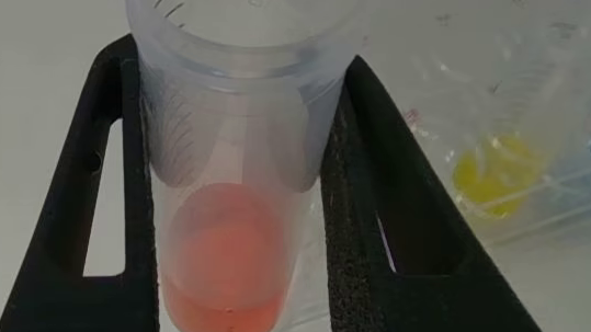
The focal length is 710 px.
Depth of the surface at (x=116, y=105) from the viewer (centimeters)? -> 11.1 cm
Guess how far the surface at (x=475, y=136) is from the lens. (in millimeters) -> 339 mm
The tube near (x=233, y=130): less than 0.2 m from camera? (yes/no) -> yes
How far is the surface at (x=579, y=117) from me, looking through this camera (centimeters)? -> 36.1 cm
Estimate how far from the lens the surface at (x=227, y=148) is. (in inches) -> 4.2 in
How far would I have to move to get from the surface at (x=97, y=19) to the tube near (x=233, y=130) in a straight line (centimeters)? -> 27.5 cm
